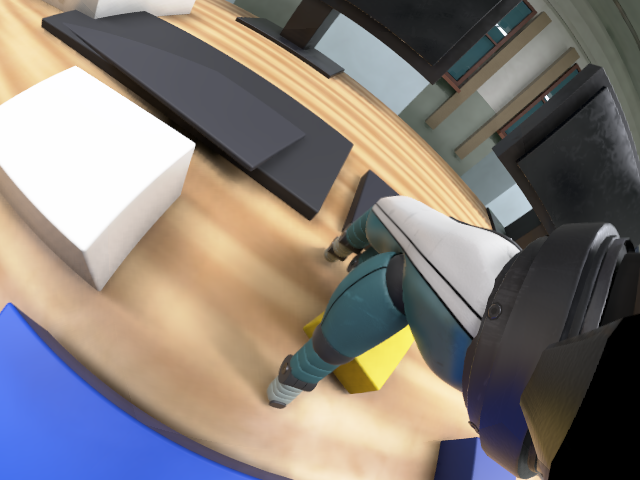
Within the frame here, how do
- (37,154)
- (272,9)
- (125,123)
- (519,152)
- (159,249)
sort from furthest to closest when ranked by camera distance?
(272,9), (519,152), (159,249), (125,123), (37,154)

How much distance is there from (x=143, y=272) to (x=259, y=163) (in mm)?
115

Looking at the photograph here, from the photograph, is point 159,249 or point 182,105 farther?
point 182,105

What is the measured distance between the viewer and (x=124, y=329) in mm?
111

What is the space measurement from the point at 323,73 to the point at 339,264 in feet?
1.45

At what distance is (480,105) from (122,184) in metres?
3.97

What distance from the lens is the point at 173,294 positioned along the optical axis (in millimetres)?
138

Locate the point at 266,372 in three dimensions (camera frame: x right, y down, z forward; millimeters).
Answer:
(-32, 79, 146)

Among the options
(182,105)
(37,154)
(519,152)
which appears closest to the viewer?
(37,154)

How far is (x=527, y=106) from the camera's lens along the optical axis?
252.9 centimetres

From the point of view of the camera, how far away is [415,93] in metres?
1.43

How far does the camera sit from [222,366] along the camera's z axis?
0.437ft

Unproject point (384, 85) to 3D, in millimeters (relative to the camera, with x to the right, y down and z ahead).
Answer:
(403, -965, 1461)

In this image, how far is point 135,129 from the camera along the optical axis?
118mm

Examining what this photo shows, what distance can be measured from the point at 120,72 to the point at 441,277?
30.4 centimetres

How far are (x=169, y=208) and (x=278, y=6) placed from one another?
13.414 feet

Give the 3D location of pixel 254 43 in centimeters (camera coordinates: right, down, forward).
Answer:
(-12.3, -36.8, 40.1)

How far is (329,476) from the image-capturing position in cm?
12.5

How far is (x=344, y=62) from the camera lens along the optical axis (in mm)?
1430

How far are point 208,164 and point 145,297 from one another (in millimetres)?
120

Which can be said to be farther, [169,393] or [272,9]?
[272,9]

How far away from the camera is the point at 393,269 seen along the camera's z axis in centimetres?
8.8

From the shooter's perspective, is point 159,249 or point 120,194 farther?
point 159,249
